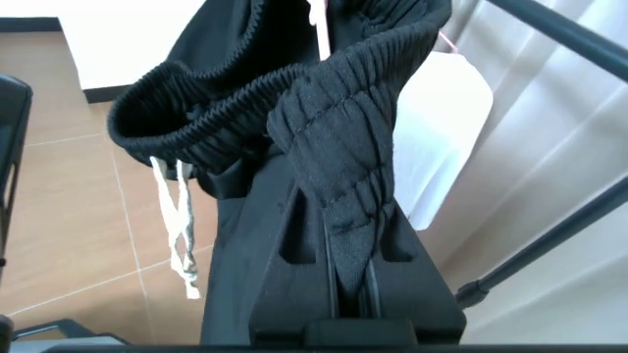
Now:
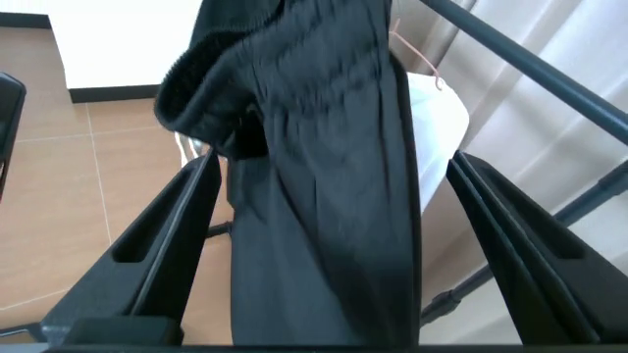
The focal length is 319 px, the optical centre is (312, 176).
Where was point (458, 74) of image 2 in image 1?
[481, 48]
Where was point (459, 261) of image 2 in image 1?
[484, 248]
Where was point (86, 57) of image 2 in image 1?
[98, 56]
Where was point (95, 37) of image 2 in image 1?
[105, 36]
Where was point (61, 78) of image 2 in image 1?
[74, 79]
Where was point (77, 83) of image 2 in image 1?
[90, 83]
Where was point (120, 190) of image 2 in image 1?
[138, 187]
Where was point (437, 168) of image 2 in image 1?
[459, 152]
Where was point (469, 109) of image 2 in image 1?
[492, 86]
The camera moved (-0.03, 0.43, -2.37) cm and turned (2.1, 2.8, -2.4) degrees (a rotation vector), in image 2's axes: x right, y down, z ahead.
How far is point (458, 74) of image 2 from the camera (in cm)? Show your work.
Match in image 1: (481, 48)
Lens distortion: small
Without the rotation = (481, 48) rotated by (-2.1, -2.8, 2.4) degrees = (464, 71)
Shift in x = 464 − 458 = 6 px, too small to triangulate
Estimated depth ≈ 72.7 cm
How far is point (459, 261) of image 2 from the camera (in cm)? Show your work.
Match in image 1: (484, 248)
Lens distortion: small
Without the rotation = (484, 248) rotated by (-2.1, -2.8, 2.4) degrees = (463, 265)
Shift in x = 463 − 459 = 4 px, too small to triangulate
Estimated depth ≈ 86.6 cm
